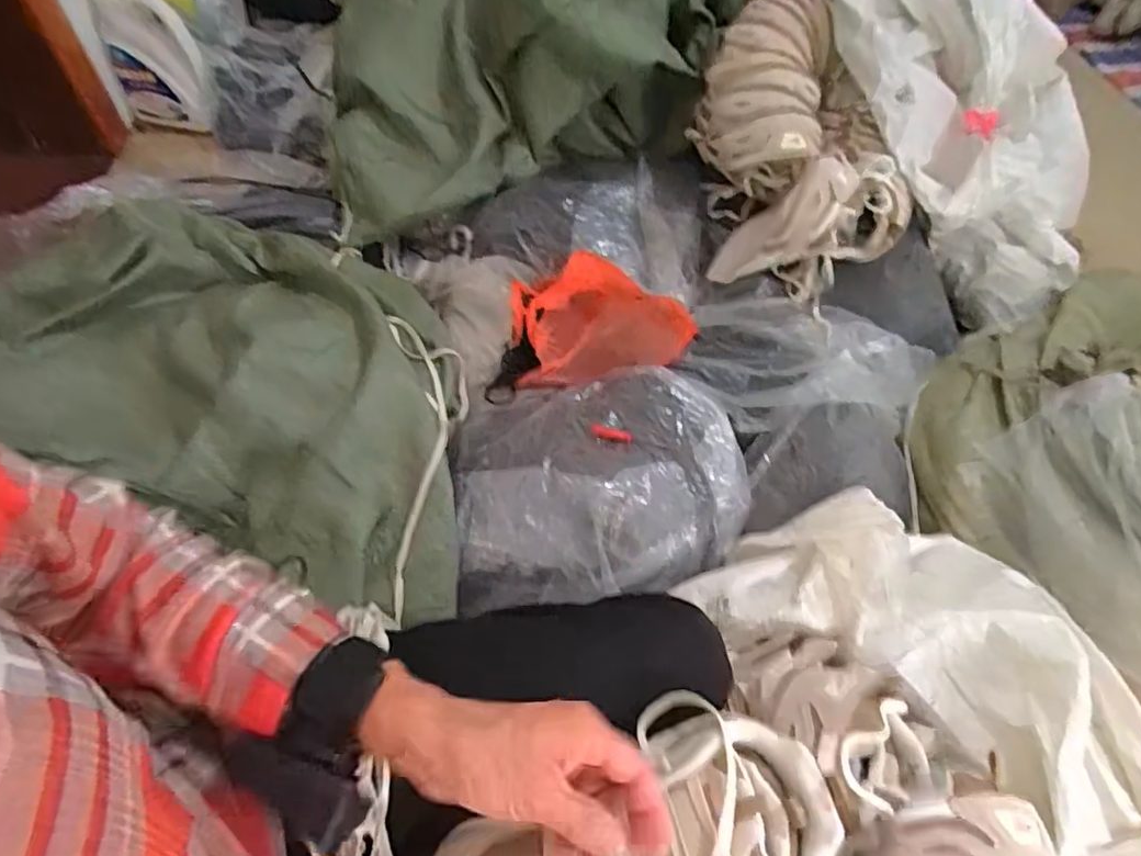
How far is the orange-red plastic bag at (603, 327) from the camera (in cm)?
94.6
